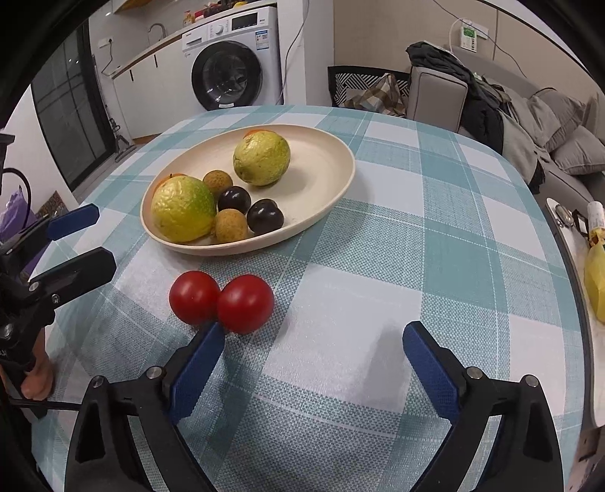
> Looking from the camera, how much further away is the point at (280, 84) than the cream plate at (325, 159)? Measure in metres.
0.710
> Is the point at (379, 267) more remote from the camera than the point at (439, 334)? Answer yes or no.
yes
> Along the viewing direction, how far away is the point at (187, 270)? Measure in metres.
0.150
> distance from camera to the point at (386, 112)? Measure in metres.
1.145
